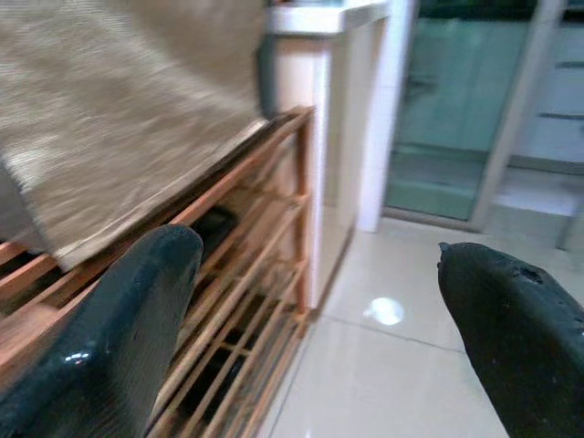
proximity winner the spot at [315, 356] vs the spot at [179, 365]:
spot at [179, 365]
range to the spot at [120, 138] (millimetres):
297
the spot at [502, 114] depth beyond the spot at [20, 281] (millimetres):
834
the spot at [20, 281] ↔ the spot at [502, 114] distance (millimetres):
1216
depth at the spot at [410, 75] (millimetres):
1142
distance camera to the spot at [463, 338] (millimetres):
92
